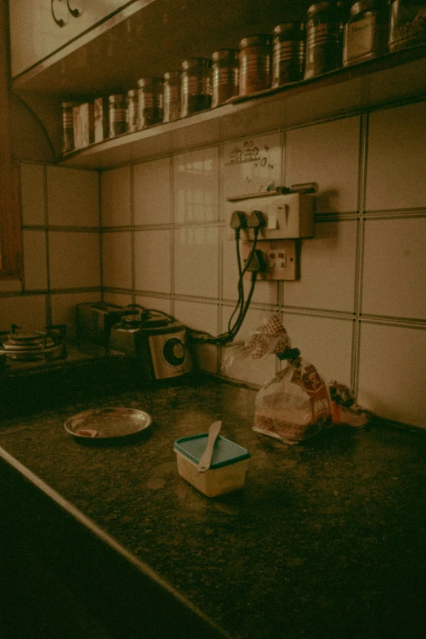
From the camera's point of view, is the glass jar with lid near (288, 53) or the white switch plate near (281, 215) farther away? The white switch plate
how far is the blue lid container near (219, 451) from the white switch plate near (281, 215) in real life ~62cm
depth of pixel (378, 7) ~121cm
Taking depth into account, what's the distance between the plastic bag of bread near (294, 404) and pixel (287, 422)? ~4cm
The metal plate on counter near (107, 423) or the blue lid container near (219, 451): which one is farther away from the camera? The metal plate on counter
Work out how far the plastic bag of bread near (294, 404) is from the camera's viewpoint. ~141cm
